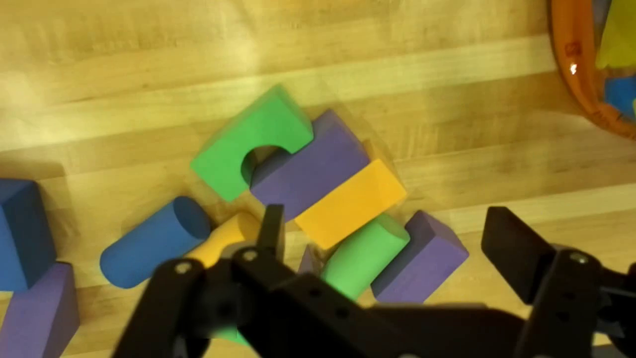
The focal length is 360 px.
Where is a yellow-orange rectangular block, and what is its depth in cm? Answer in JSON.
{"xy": [351, 205], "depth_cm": 24.6}
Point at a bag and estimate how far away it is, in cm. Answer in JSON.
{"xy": [571, 30], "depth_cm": 22.7}
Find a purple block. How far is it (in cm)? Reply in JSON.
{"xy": [313, 169], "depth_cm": 23.6}
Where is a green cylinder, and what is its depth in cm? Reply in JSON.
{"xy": [366, 254], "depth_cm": 26.3}
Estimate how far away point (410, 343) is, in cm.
7.2
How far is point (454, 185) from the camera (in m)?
0.300
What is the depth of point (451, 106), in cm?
26.9
